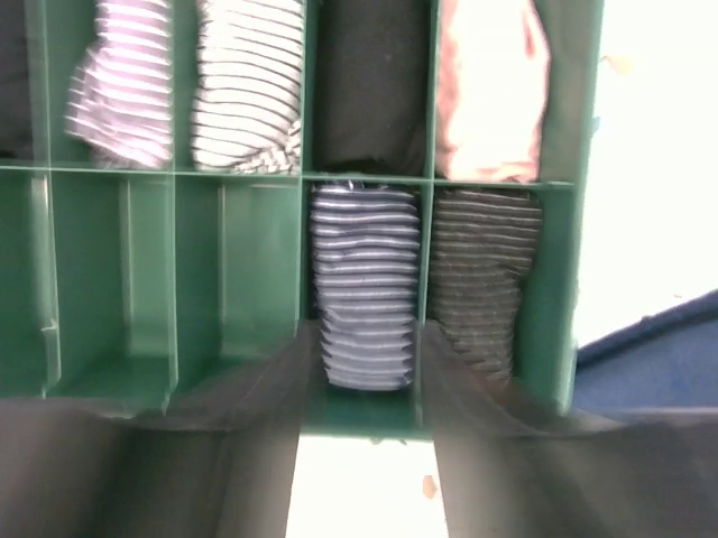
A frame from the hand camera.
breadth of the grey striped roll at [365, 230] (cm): 4.9
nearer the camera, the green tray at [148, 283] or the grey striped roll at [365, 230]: grey striped roll
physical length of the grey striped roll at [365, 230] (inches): 3.8
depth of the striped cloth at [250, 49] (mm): 202
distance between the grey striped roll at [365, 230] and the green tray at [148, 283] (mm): 151
